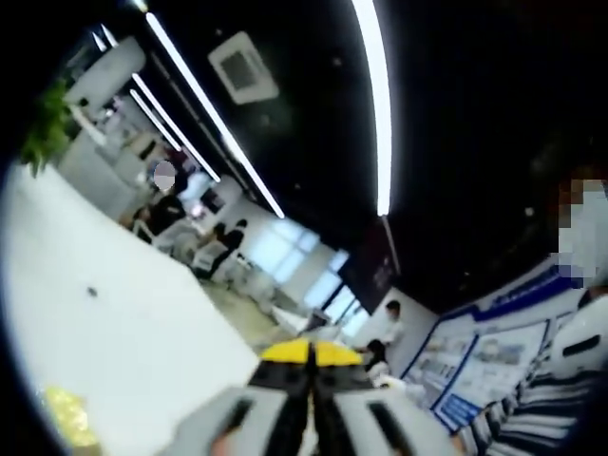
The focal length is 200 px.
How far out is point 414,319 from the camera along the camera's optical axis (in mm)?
3750

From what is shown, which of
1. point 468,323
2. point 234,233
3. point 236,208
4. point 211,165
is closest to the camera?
point 468,323

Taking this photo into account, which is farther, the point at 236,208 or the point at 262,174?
the point at 236,208

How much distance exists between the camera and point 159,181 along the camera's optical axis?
2291 millimetres

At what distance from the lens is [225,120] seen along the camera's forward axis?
10.094 feet

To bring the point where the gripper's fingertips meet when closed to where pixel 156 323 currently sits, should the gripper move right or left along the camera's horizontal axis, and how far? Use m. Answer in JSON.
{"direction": "left", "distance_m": 0.454}

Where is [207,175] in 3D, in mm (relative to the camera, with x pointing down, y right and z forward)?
(-2224, -3191, 5189)

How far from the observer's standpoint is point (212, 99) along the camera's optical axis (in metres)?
2.589

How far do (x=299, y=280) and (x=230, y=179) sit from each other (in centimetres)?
385.4

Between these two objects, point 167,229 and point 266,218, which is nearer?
point 167,229

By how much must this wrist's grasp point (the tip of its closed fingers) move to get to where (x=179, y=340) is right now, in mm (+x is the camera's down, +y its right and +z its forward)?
(225, -394, 324)

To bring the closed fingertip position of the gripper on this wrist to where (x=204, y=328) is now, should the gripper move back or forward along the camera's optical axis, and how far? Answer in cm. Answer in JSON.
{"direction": "forward", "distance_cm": 52.4}

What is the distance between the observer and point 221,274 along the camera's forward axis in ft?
12.559

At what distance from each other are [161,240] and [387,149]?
230.2cm

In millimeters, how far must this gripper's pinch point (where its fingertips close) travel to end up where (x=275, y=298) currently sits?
4610

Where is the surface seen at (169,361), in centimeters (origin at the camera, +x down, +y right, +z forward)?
(28.2, -35.4, 33.9)

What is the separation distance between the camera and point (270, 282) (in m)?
4.639

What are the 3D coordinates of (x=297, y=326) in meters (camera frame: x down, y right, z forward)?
(0.873, -0.159, 2.104)

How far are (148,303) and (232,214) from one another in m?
5.915

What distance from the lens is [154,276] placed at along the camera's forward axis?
0.627 meters

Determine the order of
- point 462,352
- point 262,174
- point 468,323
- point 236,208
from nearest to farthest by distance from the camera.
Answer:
point 462,352
point 468,323
point 262,174
point 236,208

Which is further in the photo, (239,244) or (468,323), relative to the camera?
(239,244)

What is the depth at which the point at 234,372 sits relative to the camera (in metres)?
0.520

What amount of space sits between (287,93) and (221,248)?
240.9 cm

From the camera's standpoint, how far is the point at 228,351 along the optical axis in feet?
2.052

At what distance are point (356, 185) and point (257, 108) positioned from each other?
197.4 cm

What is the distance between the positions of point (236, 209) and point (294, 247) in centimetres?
244.1
